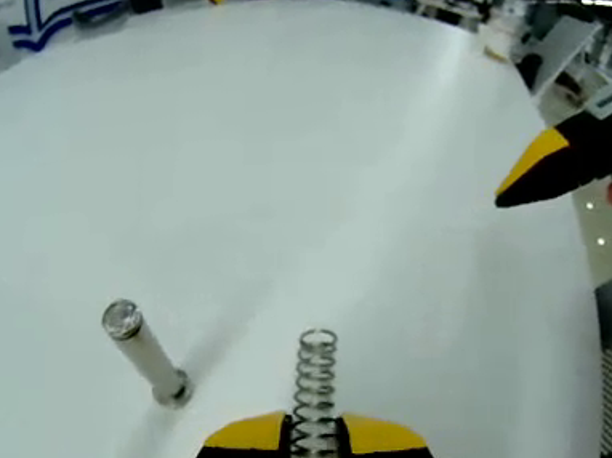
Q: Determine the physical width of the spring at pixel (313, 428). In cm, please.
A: 1.5 cm
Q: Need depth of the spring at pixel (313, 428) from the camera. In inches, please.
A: 4.5 in
